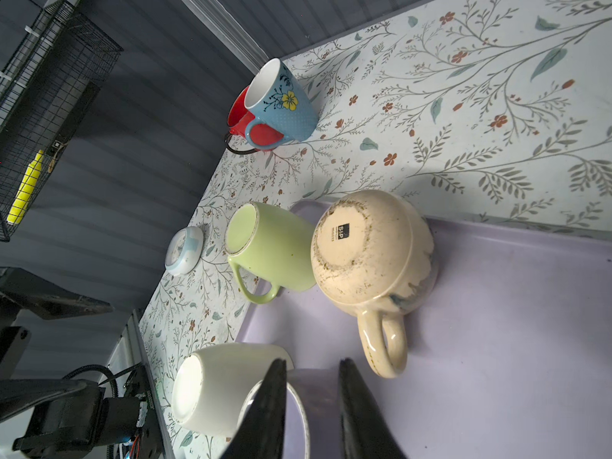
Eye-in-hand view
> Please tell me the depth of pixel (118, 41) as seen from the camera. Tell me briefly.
Looking through the camera, pixel (118, 41) is about 56.6 centimetres away.
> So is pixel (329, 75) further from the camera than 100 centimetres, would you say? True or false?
False.
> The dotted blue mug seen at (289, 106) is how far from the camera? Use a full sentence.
The depth at the dotted blue mug seen at (289, 106) is 38.5 centimetres.
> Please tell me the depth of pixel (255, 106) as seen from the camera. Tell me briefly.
The distance from the camera to pixel (255, 106) is 37.5 centimetres.
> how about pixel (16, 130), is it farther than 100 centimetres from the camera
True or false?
False.
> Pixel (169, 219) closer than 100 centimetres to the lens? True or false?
True.
